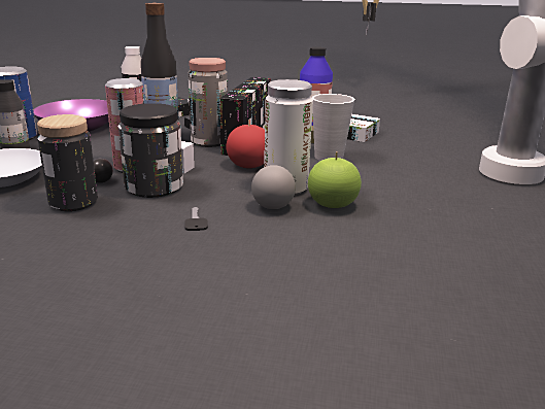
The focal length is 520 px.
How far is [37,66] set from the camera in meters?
1.559

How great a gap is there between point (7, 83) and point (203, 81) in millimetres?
312

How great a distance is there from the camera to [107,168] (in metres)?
0.723

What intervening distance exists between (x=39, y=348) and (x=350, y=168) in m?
0.406

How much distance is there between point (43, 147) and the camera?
61.2 centimetres

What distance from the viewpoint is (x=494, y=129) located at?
3.393ft

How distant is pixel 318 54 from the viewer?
0.960m

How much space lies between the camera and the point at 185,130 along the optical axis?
98.3cm

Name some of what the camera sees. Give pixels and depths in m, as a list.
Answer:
- cup (331,124): 0.807 m
- bottle (9,116): 0.822 m
- jar (290,128): 0.665 m
- key (196,222): 0.626 m

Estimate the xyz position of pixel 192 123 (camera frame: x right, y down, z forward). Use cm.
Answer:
(-13.9, -14.0, 88.4)

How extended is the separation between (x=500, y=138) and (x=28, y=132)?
77.9 centimetres

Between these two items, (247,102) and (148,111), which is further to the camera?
(247,102)

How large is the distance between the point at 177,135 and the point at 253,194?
13.2cm

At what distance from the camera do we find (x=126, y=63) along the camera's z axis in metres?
1.076

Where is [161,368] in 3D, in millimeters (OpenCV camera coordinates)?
(-87, 128, 403)

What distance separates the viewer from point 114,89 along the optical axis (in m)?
0.716
